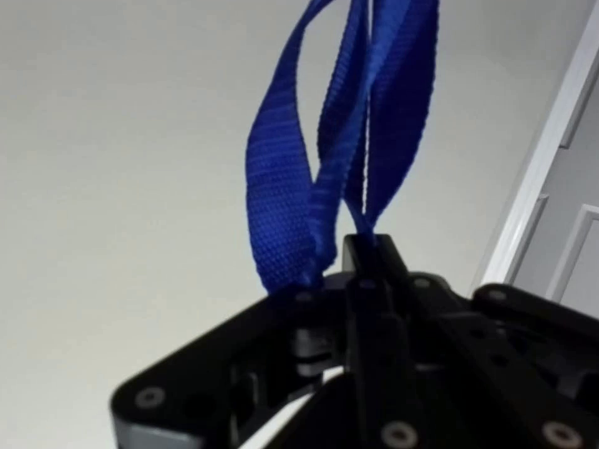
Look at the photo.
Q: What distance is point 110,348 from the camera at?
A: 0.690 meters, roughly.
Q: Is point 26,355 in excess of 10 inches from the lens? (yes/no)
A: Yes
